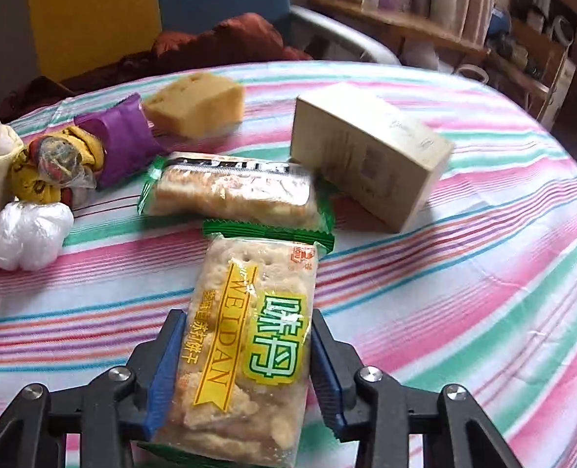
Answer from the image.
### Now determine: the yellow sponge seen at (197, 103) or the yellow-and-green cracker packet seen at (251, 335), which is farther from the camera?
yellow sponge

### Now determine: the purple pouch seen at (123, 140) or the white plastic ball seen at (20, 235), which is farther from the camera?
purple pouch

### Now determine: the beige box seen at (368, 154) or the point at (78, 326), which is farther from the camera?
beige box seen at (368, 154)

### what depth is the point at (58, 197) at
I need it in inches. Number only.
5.7

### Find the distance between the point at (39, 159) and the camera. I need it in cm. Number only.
12.3

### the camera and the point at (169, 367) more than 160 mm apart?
No.

